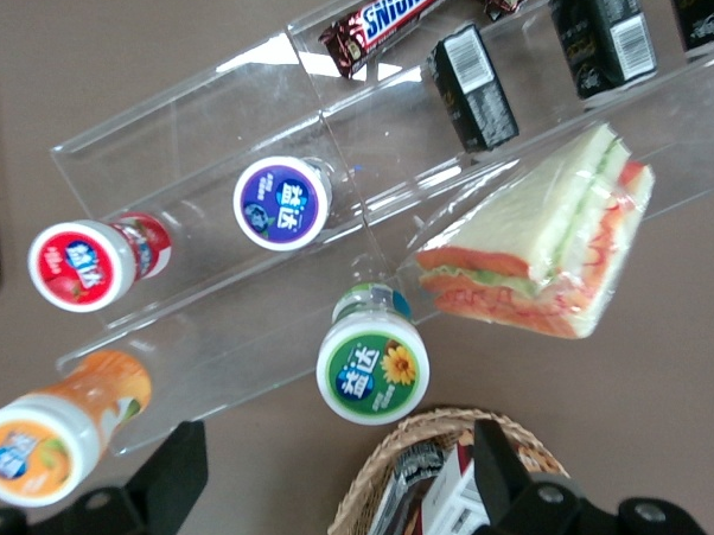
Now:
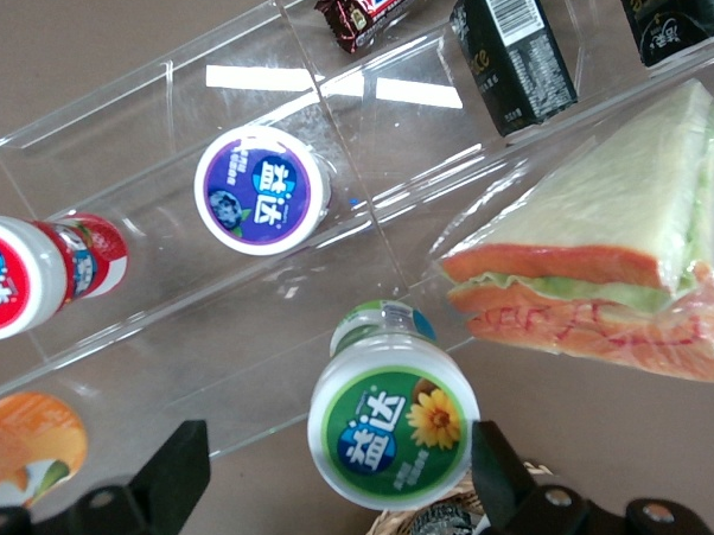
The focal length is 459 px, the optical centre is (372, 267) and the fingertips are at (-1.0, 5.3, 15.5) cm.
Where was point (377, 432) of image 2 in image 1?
[361, 373]
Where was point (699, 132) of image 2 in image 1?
[582, 175]
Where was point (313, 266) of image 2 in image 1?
[320, 257]
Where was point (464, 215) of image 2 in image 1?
[435, 217]
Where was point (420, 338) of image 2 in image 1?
[393, 313]
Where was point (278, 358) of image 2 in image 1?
[293, 326]
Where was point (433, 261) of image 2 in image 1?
[410, 253]
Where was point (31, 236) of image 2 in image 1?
[111, 236]
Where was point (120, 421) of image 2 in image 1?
[175, 372]
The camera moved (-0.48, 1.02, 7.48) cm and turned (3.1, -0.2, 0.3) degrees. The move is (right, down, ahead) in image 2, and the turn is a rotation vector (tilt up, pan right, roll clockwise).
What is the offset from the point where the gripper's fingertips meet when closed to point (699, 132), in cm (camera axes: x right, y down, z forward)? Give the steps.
In image 1: (582, 175)
Lens distortion: small
Corrected for the turn = (582, 175) rotated by (-3.1, 0.2, -0.3) degrees = (582, 199)
Disparity in x = 582 − 699 = -117 px
Pixels from centre = 582 − 372 = 210 px
Depth = (focal length × move right − pixels from centre × move ahead) / disparity = (459 × (-0.48) − 210 × 7.48) / (-117) = (-220.32 − 1570.8) / (-117) = -1791.12 / (-117) = 15.3 cm
Right of the camera = (x − centre x) × depth / focal length = (699 − 372) × 15.3 / 459 = 10.9 cm
Down from the camera = (y − centre y) × depth / focal length = (132 − 267) × 15.3 / 459 = -4.5 cm
From the fingertips = (right, down, depth) − fingertips = (10.9, -4.5, 15.3) − (-1.0, 5.3, 15.5) = (11.9, -9.8, -0.2) cm
Between the fingers? no
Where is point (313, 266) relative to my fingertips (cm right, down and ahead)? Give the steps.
In image 1: (320, 257)
Lens distortion: small
Corrected for the turn = (320, 257) rotated by (-3.1, 0.2, -0.3) degrees = (322, 282)
Disparity in y = 282 − 266 = 16 px
Pixels from centre = 282 − 267 = 15 px
Depth = (focal length × move down − pixels from centre × move ahead) / disparity = (459 × 1.02 − 15 × 7.48) / 16 = (468.18 − 112.2) / 16 = 355.98 / 16 = 22.2 cm
Right of the camera = (x − centre x) × depth / focal length = (313 − 372) × 22.2 / 459 = -2.9 cm
Down from the camera = (y − centre y) × depth / focal length = (266 − 267) × 22.2 / 459 = 0.0 cm
From the fingertips = (right, down, depth) − fingertips = (-2.9, 0.0, 22.2) − (-1.0, 5.3, 15.5) = (-1.9, -5.3, 6.7) cm
Between the fingers? no
